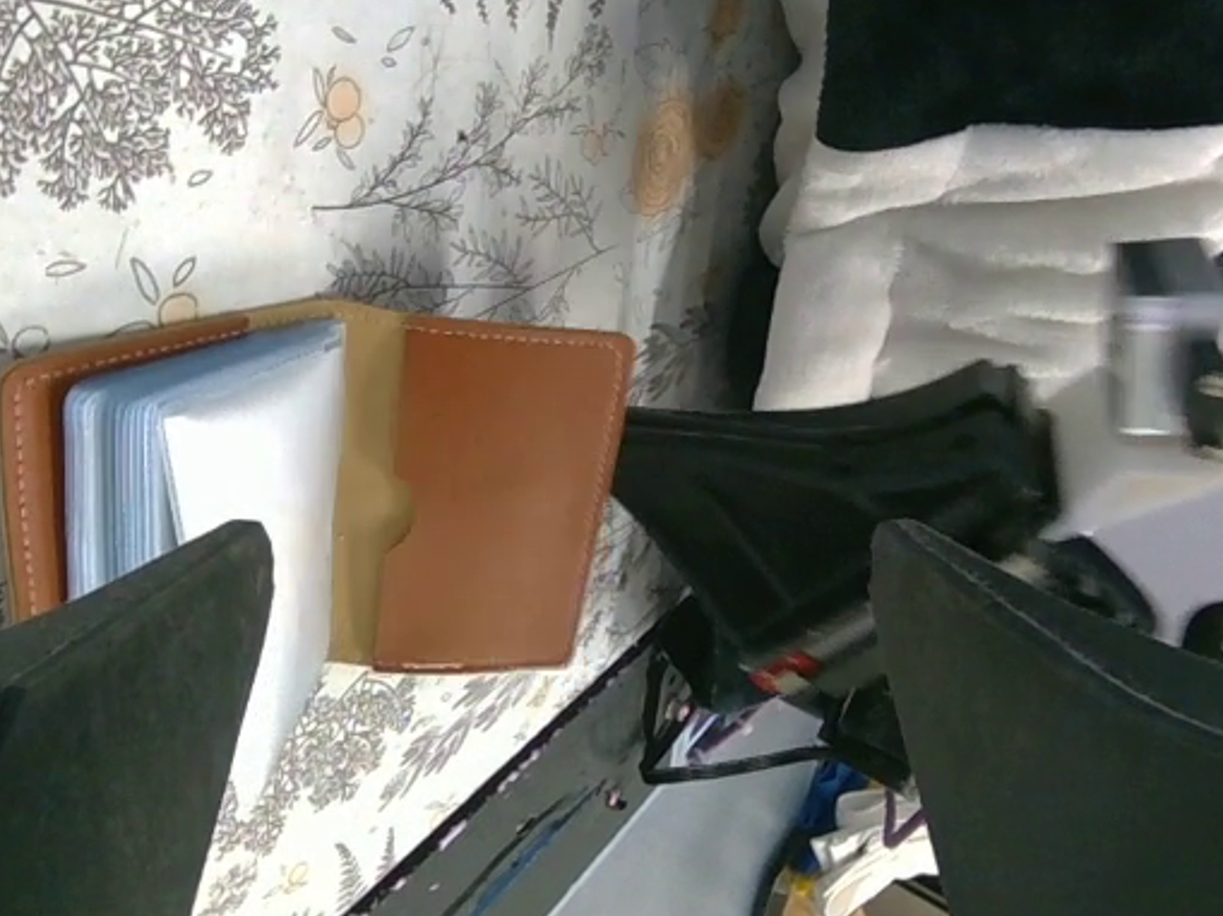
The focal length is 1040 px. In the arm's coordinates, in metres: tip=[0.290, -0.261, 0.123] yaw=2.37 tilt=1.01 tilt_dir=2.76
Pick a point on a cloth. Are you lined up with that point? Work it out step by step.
Cloth: at (42, 75)
Spot straight below the gripper: (116, 331)
Error right in the picture ≈ -0.001 m
Error up in the picture ≈ 0.050 m
Picture right, in the arm's axes = (cos(yaw), sin(yaw)) = (cos(2.37), sin(2.37)) = (-0.717, 0.697)
Picture up, in the arm's axes = (-sin(yaw), cos(yaw)) = (-0.697, -0.717)
Move = error right × picture right + error up × picture up = -0.001 × (-0.717, 0.697) + 0.050 × (-0.697, -0.717) = (-0.034, -0.037) m
New position = tip + move = (0.290, -0.261) + (-0.034, -0.037) = (0.256, -0.298) m
Length of the move = √((-0.034)² + (-0.037)²) = 0.050 m
Lined up (within 0.02 m)? 0.050 ≥ 0.02, so no
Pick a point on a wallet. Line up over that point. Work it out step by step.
Wallet: at (481, 400)
Spot straight below the gripper: (116, 331)
Error right in the picture ≈ 0.076 m
Error up in the picture ≈ -0.045 m
Picture right, in the arm's axes = (cos(yaw), sin(yaw)) = (cos(2.37), sin(2.37)) = (-0.717, 0.697)
Picture up, in the arm's axes = (-sin(yaw), cos(yaw)) = (-0.697, -0.717)
Move = error right × picture right + error up × picture up = 0.076 × (-0.717, 0.697) + (-0.045) × (-0.697, -0.717) = (-0.023, 0.085) m
New position = tip + move = (0.290, -0.261) + (-0.023, 0.085) = (0.267, -0.176) m
Length of the move = √((-0.023)² + 0.085²) = 0.088 m
Lined up already (within 0.02 m)? 0.088 ≥ 0.02, so no
